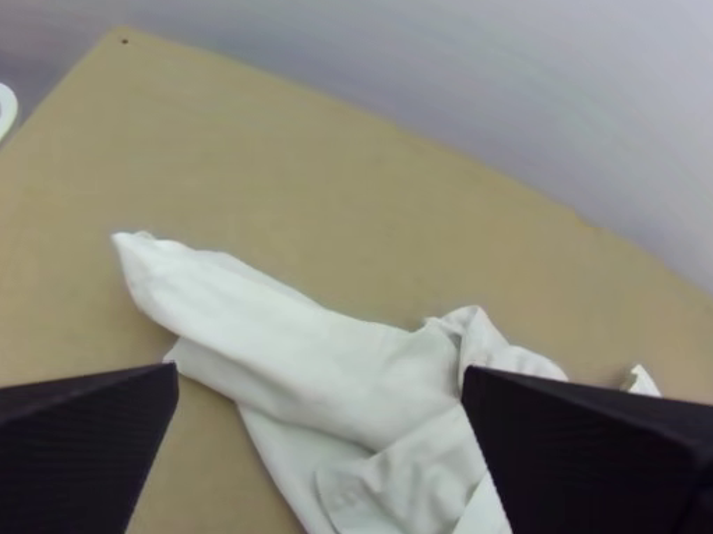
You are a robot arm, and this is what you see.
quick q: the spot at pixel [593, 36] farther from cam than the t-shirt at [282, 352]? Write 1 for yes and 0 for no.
1
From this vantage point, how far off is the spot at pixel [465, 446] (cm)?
Close to 25.3 cm.
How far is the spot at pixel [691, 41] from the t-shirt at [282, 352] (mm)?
Looks like 557 mm.
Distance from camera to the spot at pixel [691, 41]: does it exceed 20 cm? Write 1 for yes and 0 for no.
1
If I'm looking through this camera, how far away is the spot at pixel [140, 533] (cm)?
Close to 21.7 cm.
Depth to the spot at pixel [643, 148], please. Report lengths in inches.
That's 21.8 in.
